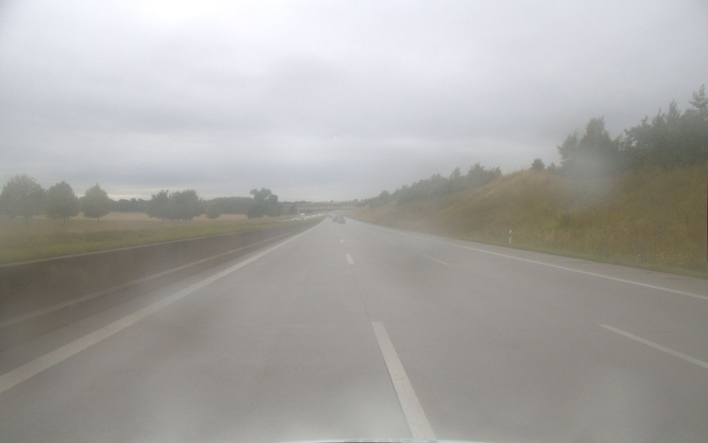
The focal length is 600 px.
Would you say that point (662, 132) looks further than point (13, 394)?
Yes

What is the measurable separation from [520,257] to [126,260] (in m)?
18.3

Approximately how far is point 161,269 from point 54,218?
75.9m

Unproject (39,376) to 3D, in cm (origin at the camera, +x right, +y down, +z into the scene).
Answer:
(-315, 149, 586)

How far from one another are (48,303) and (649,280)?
14544 mm

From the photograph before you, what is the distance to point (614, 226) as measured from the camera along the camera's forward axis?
105 ft

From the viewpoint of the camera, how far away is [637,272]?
59.8 ft

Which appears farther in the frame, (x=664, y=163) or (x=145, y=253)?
(x=664, y=163)

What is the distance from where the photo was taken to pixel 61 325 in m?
8.04

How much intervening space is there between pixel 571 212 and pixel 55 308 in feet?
133

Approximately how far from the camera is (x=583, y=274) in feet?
58.6

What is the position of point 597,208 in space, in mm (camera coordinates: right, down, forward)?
(17158, -683, 42890)

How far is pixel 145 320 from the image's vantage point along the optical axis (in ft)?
29.5

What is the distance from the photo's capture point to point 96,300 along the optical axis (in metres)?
9.51

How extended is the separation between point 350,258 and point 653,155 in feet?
113

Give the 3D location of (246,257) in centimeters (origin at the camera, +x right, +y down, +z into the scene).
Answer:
(-449, 147, 2360)

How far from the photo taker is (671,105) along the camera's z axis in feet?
167

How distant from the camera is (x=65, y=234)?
14402 mm

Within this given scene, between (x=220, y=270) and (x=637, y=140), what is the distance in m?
47.7

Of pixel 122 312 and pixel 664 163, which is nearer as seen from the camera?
pixel 122 312

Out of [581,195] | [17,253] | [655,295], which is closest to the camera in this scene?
[17,253]

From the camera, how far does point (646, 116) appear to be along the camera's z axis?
53.5 metres

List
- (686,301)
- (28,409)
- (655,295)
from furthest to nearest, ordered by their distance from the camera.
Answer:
(655,295)
(686,301)
(28,409)
